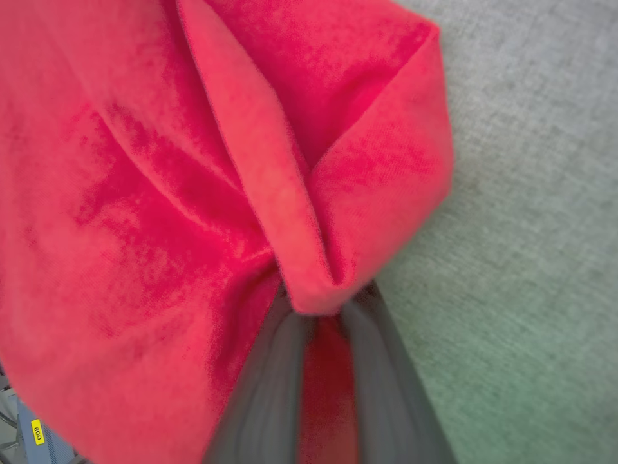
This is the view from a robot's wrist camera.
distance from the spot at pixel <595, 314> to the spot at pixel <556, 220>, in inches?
1.1 inches

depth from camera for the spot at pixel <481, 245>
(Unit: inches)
3.3 inches

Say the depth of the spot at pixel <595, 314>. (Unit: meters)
0.077 meters

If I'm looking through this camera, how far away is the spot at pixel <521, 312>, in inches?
3.2 inches

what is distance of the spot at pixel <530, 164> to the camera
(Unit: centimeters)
7.9 centimeters

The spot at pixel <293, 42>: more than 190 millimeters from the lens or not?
nope

